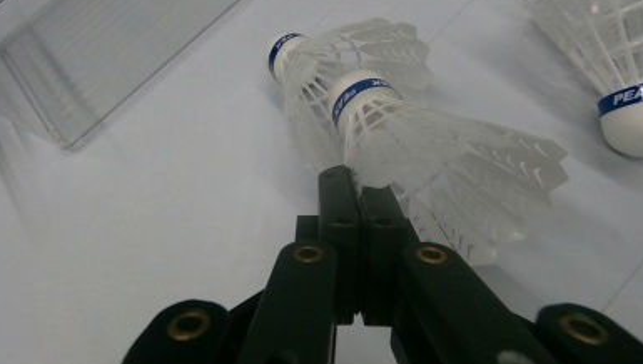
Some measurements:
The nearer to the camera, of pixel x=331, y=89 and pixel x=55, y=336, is pixel x=331, y=89.
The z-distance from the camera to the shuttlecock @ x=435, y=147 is 106 millimetres.
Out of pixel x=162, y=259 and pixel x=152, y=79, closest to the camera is pixel x=162, y=259.
